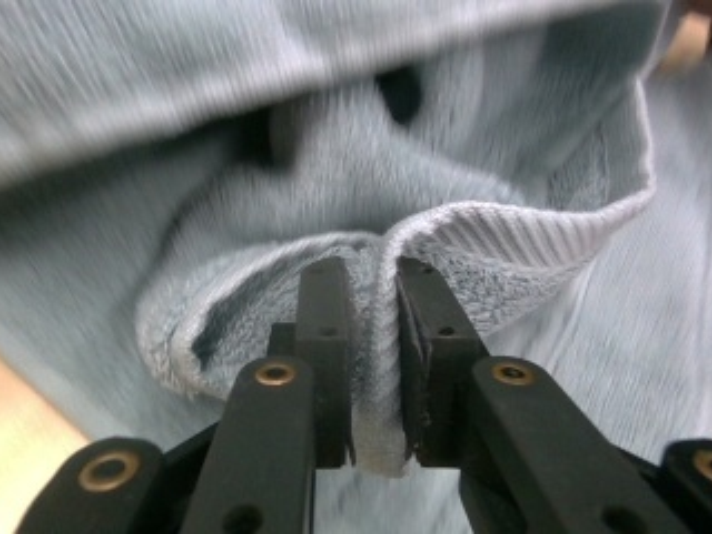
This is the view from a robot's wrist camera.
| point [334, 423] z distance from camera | 75 millimetres |
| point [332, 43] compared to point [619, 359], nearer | point [332, 43] |
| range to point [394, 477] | 97 millimetres |
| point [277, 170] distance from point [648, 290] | 143 millimetres |
